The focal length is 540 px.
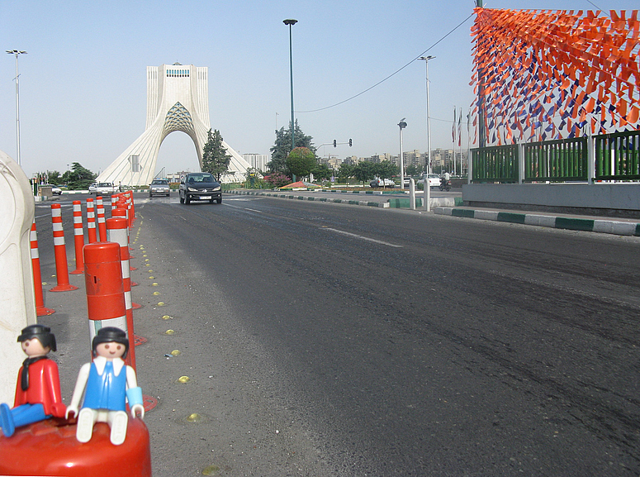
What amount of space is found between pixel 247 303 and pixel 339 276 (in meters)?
1.51

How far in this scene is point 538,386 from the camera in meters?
3.07

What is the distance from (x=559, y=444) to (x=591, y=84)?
11.8 metres

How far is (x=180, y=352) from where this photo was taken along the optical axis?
394 cm

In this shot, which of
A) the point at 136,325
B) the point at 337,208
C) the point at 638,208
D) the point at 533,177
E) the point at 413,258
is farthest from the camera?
the point at 337,208

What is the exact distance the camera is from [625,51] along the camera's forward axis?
1130cm

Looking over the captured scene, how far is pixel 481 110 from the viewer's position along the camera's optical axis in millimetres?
16234

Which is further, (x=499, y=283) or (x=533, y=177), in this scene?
(x=533, y=177)

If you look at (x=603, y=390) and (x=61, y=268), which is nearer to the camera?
(x=603, y=390)

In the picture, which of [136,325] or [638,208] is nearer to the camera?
[136,325]

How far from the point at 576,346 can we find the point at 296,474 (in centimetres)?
233

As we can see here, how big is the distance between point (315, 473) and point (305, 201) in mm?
26459

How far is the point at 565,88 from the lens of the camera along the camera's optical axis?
1296 centimetres

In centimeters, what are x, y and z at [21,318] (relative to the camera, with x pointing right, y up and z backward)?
(-147, -39, -266)

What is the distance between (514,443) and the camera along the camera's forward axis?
2.47 m

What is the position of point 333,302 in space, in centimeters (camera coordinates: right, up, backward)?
(13, -62, -518)

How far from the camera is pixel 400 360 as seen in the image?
3.57m

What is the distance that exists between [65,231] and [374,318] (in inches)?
500

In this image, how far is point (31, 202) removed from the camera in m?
2.74

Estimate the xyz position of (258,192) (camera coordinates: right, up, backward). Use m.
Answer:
(-5.10, 3.86, -45.00)

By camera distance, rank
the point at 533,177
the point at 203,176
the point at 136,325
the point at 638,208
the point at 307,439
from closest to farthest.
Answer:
1. the point at 307,439
2. the point at 136,325
3. the point at 638,208
4. the point at 533,177
5. the point at 203,176

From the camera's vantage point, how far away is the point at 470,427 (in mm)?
2635

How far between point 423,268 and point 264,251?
3.00m
